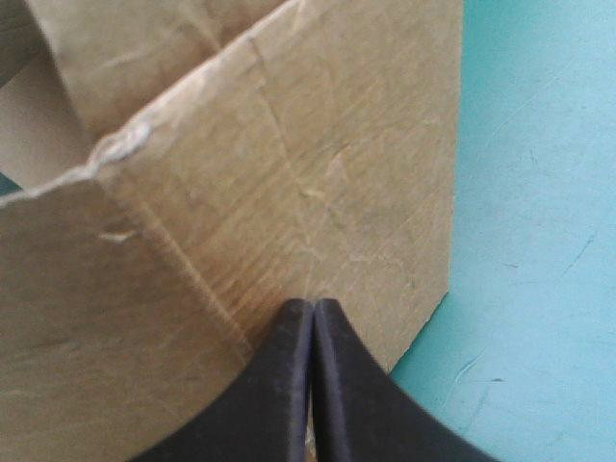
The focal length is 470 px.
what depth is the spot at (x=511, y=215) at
24.8 cm
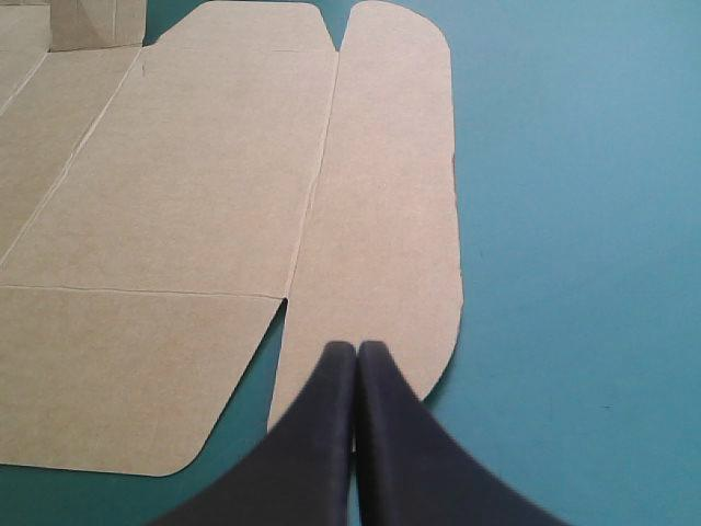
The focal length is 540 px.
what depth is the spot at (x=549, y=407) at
26.2 cm
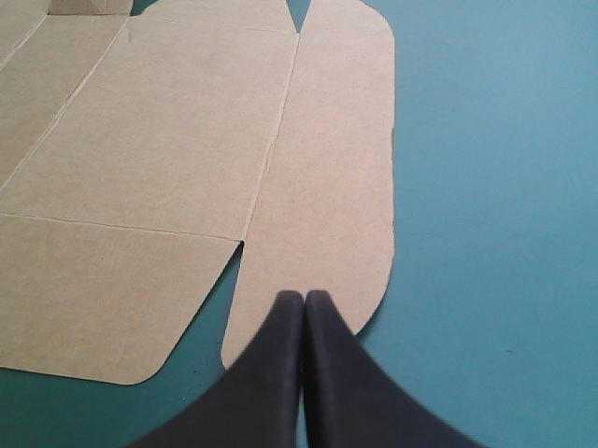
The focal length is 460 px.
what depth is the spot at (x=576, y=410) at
24.1 cm
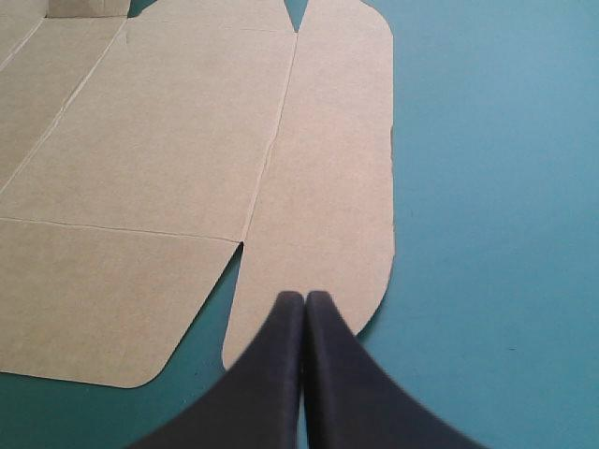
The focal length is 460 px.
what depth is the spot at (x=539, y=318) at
27.1 cm
